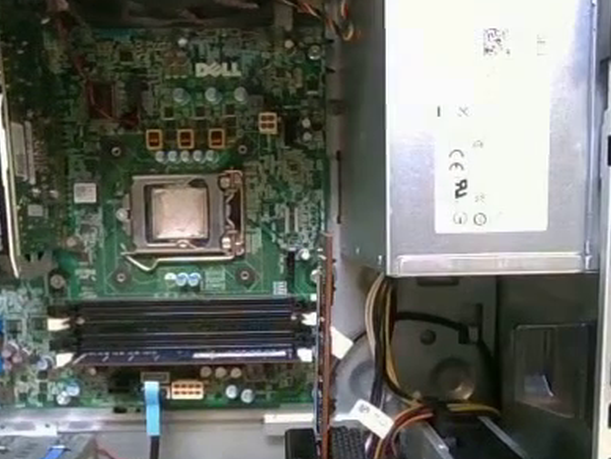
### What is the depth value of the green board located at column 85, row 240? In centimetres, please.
It's roughly 37.1 cm from the lens.

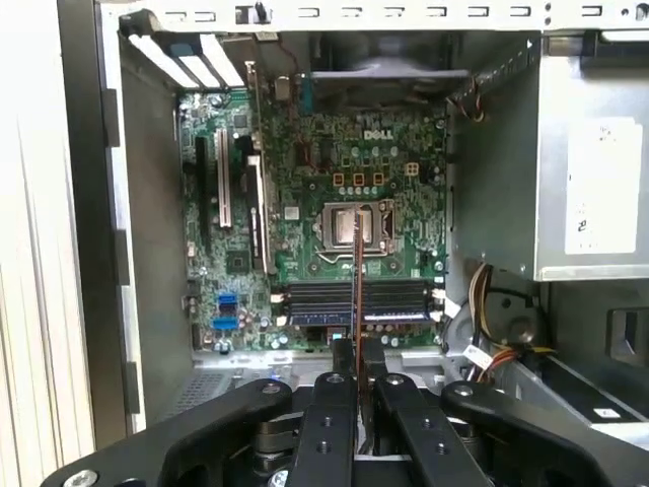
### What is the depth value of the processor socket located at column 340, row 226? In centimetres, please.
It's roughly 37.3 cm from the lens.

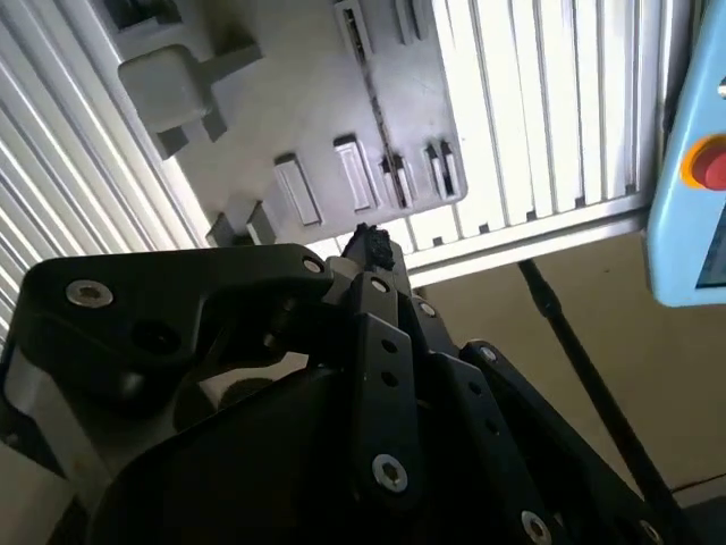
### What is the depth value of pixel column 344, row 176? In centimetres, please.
It's roughly 34.2 cm from the lens.

